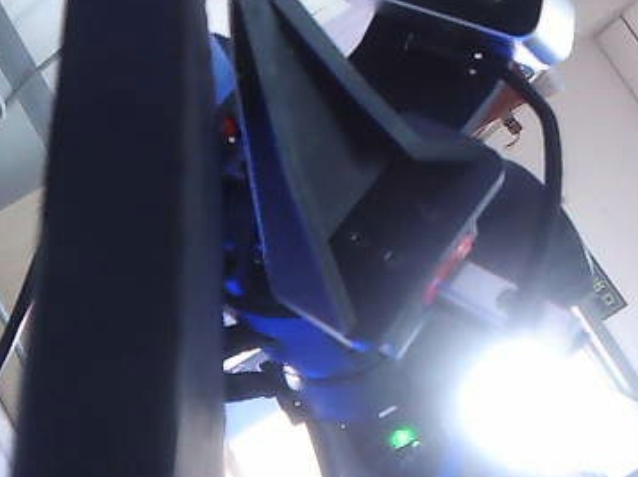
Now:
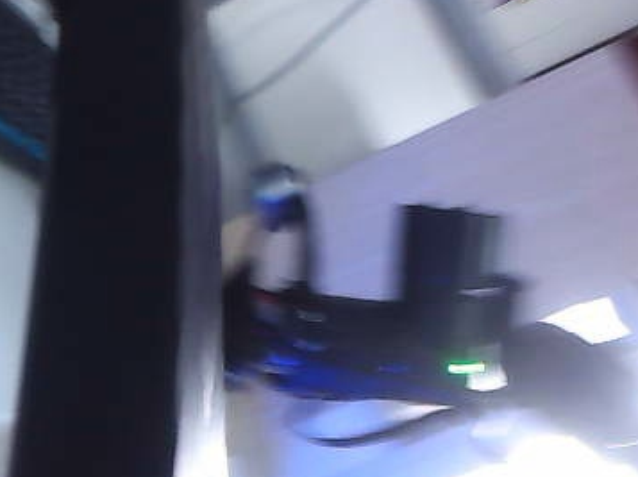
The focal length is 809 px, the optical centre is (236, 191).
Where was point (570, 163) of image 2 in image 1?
hidden
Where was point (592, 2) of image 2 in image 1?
out of view
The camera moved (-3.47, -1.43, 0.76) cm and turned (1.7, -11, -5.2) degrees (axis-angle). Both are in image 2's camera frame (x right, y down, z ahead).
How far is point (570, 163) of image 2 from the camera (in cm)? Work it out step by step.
In image 1: hidden, so can't triangulate
Depth by eye ~ 71.6 cm
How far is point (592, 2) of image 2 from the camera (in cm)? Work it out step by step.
In image 1: out of view, so can't triangulate
Depth by eye ~ 169.4 cm
